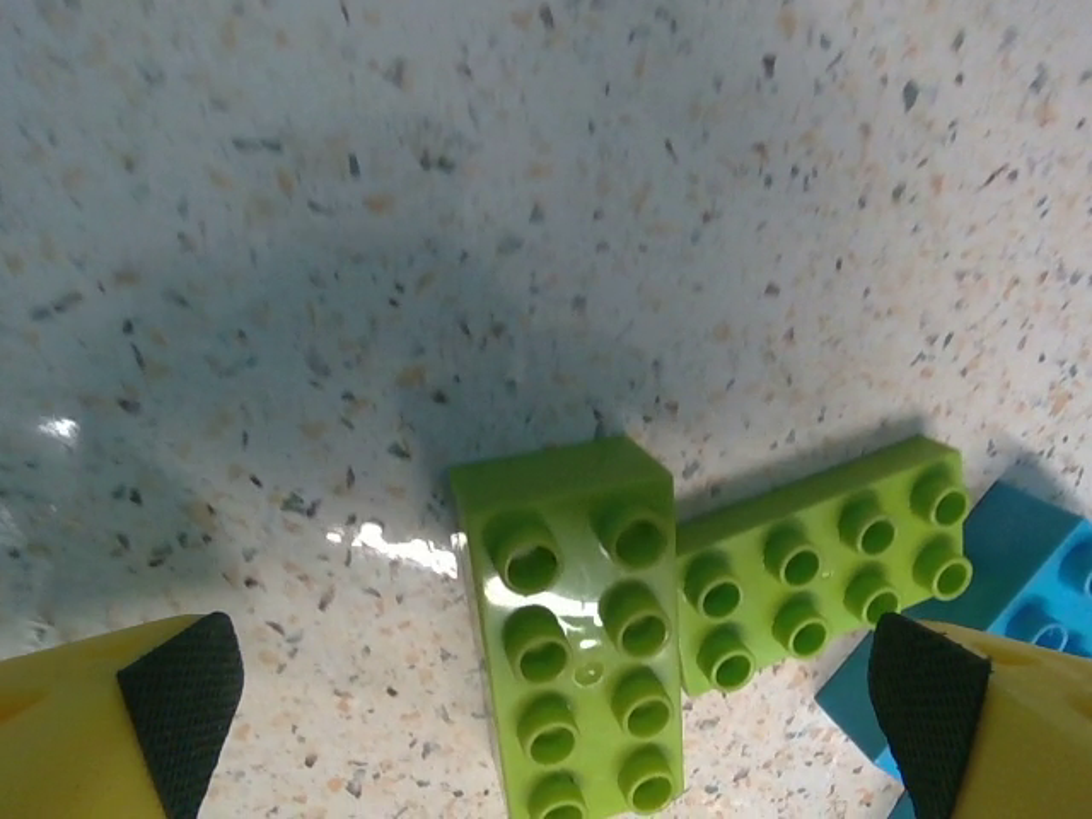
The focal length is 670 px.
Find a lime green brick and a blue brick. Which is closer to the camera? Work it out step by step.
Lime green brick: pixel (570, 528), depth ≈ 9.8 cm
Blue brick: pixel (1029, 546), depth ≈ 13.1 cm
Comparison: 9.8 < 13.1
Answer: lime green brick
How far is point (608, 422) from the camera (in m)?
0.115
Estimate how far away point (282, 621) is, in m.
0.109
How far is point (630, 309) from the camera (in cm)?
11.0
